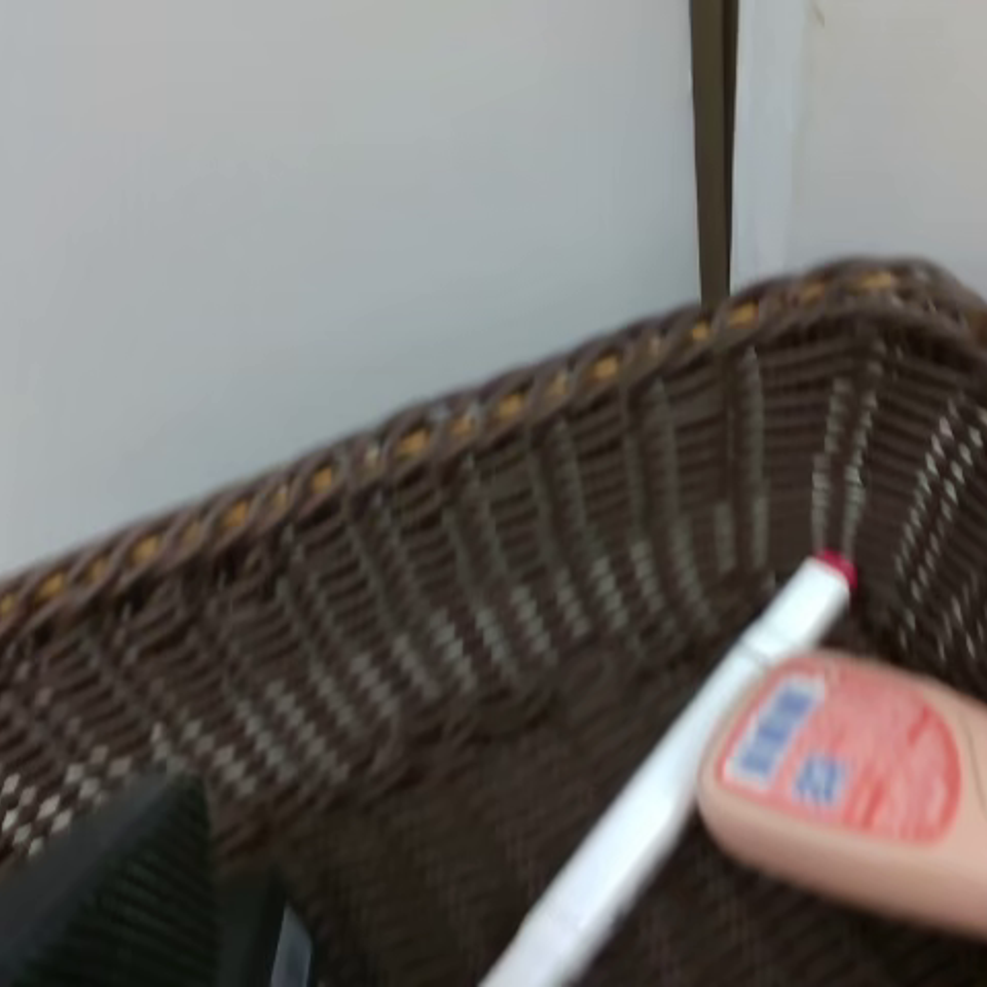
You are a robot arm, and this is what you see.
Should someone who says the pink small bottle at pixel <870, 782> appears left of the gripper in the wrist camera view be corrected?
yes

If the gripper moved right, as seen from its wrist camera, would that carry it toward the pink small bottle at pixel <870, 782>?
yes

